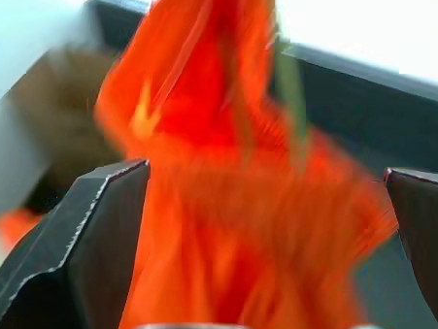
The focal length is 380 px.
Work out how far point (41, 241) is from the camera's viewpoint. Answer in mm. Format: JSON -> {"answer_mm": 65}
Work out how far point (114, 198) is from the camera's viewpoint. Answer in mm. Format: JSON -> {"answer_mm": 78}
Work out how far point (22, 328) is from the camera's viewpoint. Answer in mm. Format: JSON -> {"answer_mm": 58}
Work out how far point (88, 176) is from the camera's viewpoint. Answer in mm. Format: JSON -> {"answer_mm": 84}
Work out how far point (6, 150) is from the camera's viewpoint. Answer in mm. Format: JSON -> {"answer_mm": 888}
